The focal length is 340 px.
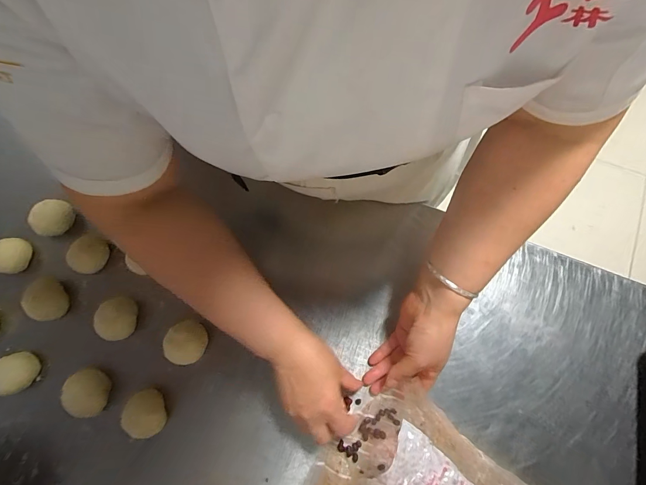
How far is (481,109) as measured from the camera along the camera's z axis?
0.722ft

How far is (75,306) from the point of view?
1.634 feet

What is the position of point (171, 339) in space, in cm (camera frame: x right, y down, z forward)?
(-19.8, 12.7, 44.3)

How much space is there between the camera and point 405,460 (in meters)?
0.306

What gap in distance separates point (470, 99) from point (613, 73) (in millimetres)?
114

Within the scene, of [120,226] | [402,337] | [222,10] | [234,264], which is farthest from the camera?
[402,337]

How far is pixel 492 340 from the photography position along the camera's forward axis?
0.461 meters

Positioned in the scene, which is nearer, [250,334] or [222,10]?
[222,10]

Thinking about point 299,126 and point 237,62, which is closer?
point 237,62

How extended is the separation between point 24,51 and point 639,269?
76.65 inches

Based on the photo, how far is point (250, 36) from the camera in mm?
174

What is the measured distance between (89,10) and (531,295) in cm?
55.0

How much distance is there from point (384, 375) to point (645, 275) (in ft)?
5.284

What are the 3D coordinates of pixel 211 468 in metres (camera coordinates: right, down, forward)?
(-0.137, 0.279, 0.416)

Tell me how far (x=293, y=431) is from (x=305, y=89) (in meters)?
0.408

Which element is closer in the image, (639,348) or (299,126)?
(299,126)

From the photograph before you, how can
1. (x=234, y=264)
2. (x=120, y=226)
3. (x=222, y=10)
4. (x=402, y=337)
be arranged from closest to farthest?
(x=222, y=10)
(x=120, y=226)
(x=234, y=264)
(x=402, y=337)

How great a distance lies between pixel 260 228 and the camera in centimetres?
65.8

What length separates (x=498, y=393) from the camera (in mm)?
442

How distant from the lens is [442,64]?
194 mm

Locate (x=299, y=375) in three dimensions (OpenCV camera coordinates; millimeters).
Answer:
(-25, 143, 363)

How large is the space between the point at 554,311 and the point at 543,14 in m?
0.418

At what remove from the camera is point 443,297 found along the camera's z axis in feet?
1.174
